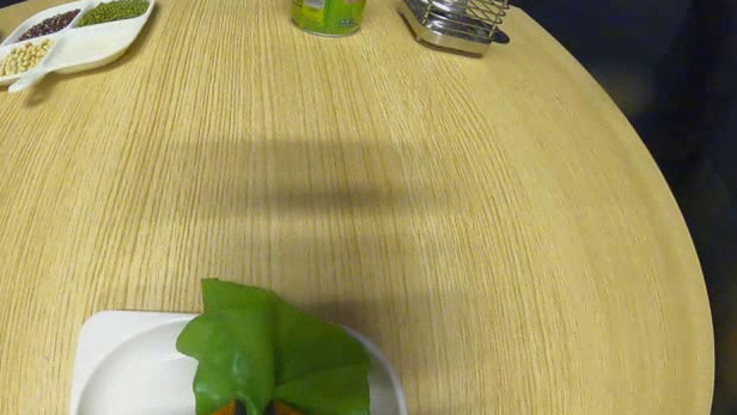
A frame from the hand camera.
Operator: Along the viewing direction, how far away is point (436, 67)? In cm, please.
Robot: The range from the camera to point (436, 67) is 31.0 centimetres.
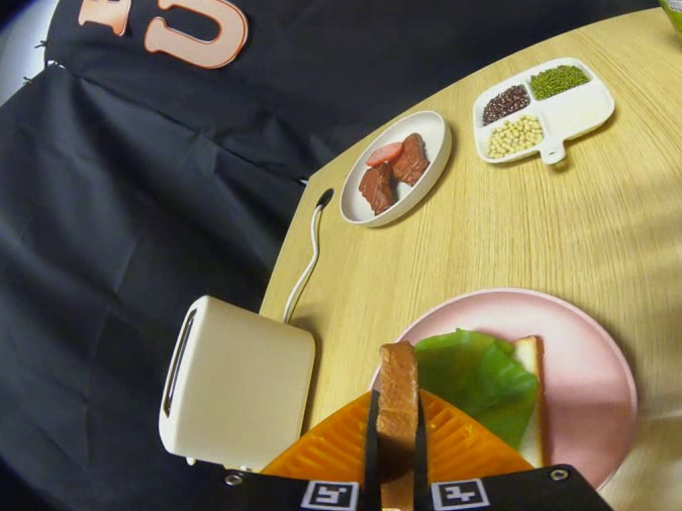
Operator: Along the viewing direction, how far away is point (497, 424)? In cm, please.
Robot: The range from the camera to point (497, 424) is 14.7 centimetres.
